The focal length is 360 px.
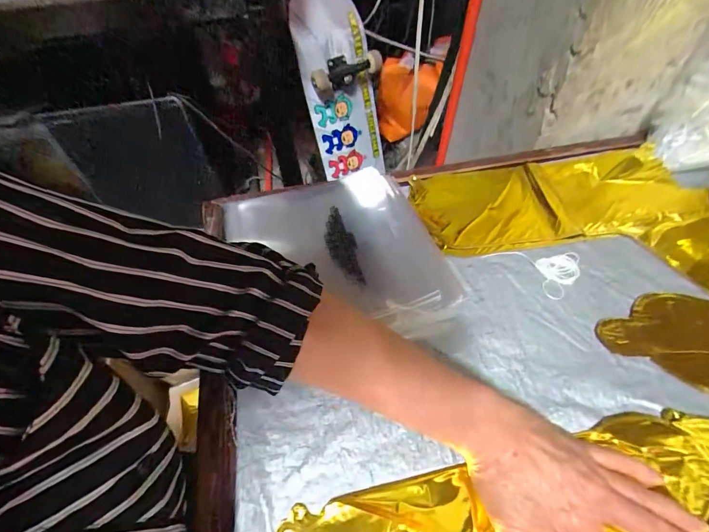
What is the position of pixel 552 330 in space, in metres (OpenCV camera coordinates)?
(0.202, 0.066, 0.368)

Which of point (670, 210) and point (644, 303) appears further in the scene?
point (670, 210)

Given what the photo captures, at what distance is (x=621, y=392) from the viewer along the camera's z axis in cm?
32.9

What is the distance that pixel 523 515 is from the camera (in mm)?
250

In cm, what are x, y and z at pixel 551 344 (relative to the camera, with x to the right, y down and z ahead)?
(19.7, 7.9, 35.9)

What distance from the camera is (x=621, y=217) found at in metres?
0.451

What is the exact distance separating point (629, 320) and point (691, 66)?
369 millimetres

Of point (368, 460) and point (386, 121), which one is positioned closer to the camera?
point (368, 460)

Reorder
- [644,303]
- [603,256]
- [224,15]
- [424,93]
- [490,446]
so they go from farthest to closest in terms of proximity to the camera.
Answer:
[424,93], [224,15], [603,256], [644,303], [490,446]

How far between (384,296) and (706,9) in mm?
514

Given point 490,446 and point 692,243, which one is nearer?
point 490,446

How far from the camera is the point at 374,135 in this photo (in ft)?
3.586

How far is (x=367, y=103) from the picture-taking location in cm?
99.9

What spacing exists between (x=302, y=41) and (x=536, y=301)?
868mm

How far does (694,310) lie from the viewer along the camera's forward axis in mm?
371

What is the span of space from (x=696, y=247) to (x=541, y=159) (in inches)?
8.27

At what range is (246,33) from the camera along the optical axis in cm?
71.6

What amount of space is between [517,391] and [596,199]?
0.296 metres

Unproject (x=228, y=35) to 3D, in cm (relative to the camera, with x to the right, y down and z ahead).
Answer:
(-25.5, -46.7, 73.4)

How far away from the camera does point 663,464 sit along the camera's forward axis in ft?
0.955

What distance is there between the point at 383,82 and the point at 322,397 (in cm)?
117.0

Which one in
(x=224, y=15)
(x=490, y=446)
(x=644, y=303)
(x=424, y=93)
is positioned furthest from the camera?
(x=424, y=93)

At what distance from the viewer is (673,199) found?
46.8 centimetres
